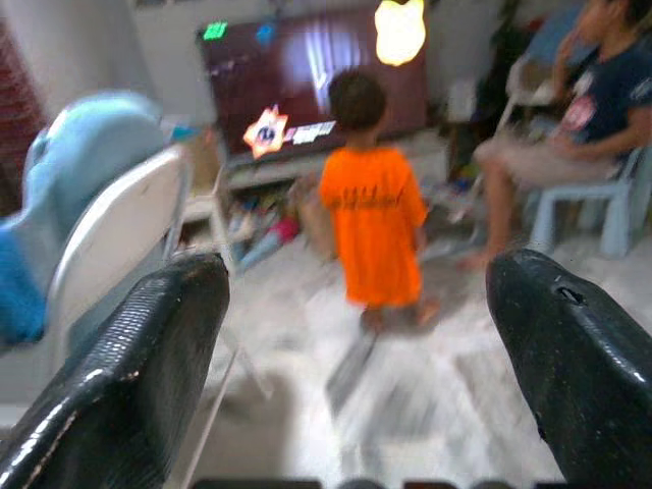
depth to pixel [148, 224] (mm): 737
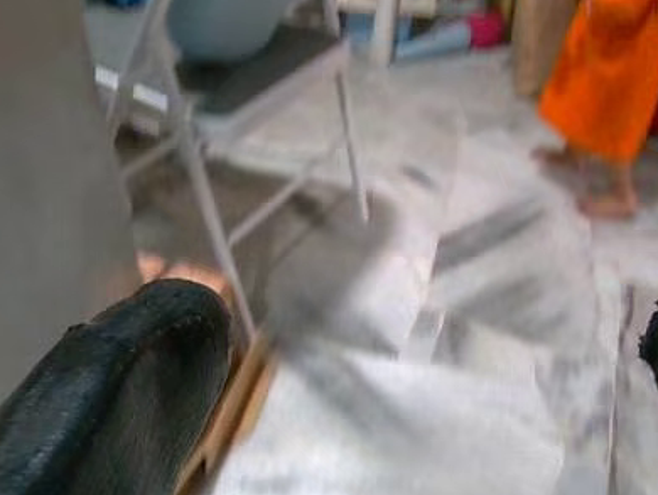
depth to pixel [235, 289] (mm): 1084
